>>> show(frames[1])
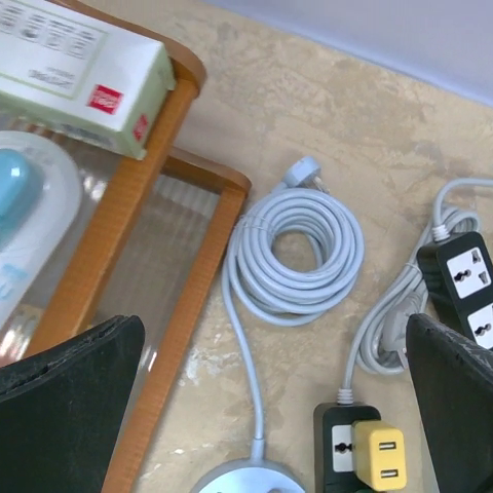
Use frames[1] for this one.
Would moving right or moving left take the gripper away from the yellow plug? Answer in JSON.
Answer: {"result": "left"}
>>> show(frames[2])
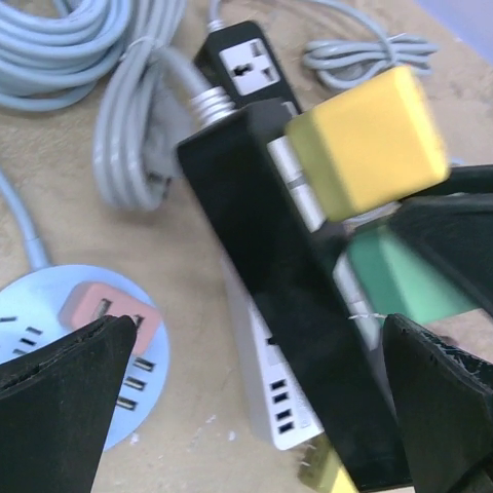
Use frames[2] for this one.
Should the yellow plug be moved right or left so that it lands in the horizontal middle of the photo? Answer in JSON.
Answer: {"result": "left"}
